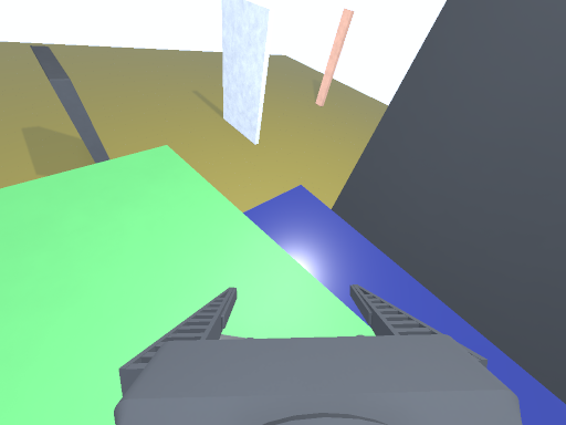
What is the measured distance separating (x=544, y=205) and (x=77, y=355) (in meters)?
0.699

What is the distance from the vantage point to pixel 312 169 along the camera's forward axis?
6.357 ft

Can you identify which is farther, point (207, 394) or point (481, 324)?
point (481, 324)

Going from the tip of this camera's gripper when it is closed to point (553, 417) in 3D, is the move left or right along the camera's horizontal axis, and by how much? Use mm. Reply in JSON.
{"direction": "right", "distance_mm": 292}

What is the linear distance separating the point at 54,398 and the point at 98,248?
141 millimetres

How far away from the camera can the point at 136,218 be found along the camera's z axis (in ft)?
0.931

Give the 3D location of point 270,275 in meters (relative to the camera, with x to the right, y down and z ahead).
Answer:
(-0.017, 0.083, 0.268)

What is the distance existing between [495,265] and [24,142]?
259.2 centimetres

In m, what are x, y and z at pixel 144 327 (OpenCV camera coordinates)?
(-0.140, 0.115, 0.204)

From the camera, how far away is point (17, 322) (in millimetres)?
188

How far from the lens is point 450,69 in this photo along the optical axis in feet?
1.261

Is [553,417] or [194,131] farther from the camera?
[194,131]

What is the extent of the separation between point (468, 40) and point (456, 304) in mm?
610

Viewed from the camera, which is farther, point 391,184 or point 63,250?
point 391,184

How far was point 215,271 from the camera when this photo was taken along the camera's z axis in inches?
10.09

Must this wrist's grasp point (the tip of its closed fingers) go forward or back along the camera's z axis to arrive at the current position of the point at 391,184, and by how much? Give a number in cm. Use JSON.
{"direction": "forward", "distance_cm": 41.9}

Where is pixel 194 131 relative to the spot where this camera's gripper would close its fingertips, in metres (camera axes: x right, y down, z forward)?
(-0.874, -0.843, 1.841)

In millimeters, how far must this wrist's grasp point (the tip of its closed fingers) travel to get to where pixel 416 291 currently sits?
257

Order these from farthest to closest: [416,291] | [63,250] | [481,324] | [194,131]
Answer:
1. [194,131]
2. [481,324]
3. [416,291]
4. [63,250]

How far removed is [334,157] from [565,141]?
191.5 centimetres

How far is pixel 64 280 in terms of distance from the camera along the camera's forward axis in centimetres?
21.7

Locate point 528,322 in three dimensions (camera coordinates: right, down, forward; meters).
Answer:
(0.552, 0.247, 0.455)

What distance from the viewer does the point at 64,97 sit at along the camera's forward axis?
97.4 centimetres

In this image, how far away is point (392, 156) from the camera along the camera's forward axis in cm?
52.1

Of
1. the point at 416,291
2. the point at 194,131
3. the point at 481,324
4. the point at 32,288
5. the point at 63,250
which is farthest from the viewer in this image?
the point at 194,131

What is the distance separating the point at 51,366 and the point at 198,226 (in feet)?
0.596

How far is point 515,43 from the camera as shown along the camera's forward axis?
1.055 feet
